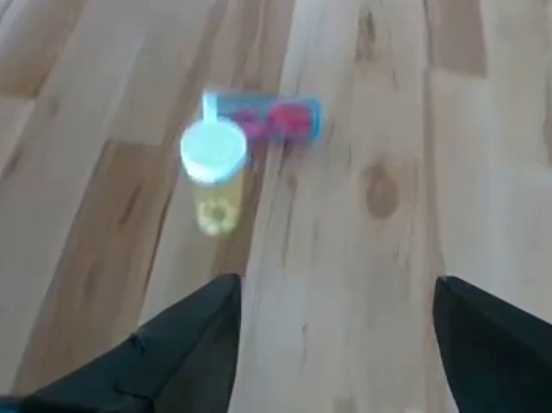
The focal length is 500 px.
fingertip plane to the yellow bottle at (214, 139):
10.7 centimeters
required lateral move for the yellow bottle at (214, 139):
left
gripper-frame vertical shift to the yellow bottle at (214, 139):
1.3 centimeters up
